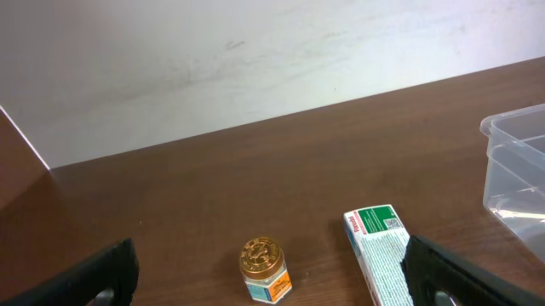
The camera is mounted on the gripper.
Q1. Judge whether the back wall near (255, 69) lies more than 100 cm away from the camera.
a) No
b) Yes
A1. a)

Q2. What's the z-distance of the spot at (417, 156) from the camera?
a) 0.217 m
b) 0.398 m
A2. b)

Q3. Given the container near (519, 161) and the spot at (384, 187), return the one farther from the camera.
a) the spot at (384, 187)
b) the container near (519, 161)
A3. a)

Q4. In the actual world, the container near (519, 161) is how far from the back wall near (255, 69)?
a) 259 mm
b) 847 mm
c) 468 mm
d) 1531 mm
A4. c)

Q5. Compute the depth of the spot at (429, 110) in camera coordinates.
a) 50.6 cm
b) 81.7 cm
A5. a)

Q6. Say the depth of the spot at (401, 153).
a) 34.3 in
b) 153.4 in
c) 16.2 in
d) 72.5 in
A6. c)

